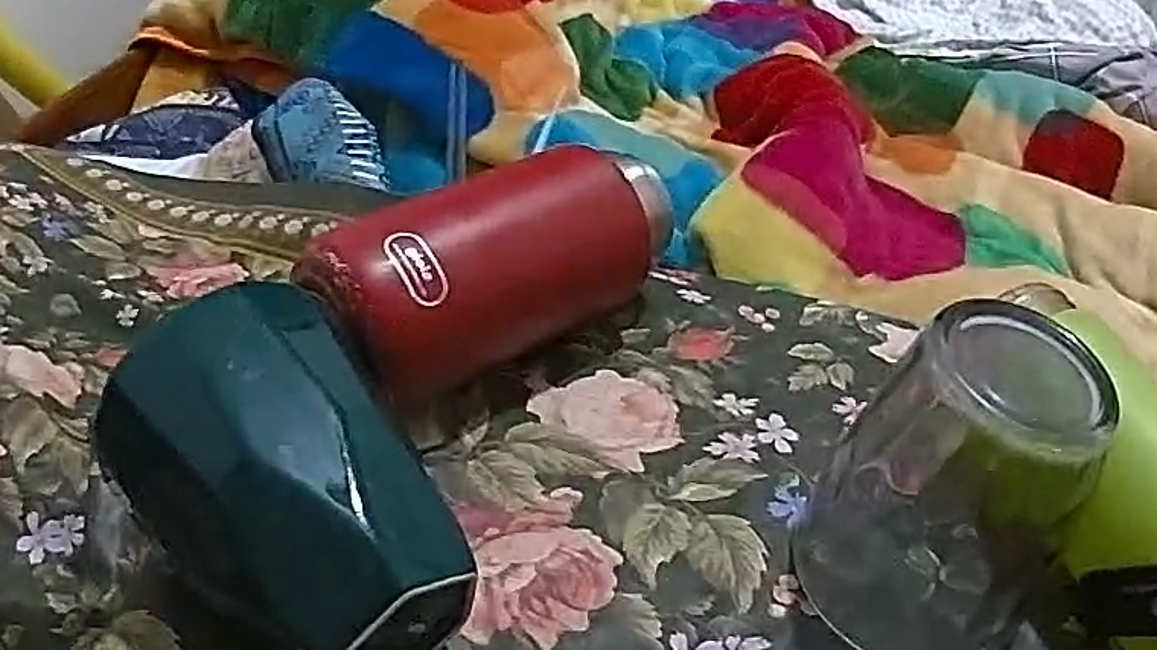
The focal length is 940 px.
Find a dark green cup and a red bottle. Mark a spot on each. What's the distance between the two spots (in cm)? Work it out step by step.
Dark green cup: at (290, 487), depth ≈ 18.7 cm
Red bottle: at (487, 274), depth ≈ 26.5 cm
Difference across the image ≈ 6.7 cm
Depth difference = 26.5 - 18.7 = 7.8 cm
Total distance = sqrt(difference across the image^2 + depth difference^2) = sqrt(6.7^2 + 7.8^2) = 10.3 cm
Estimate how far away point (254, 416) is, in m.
0.192
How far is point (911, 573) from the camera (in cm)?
22.7
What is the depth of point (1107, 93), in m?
0.708
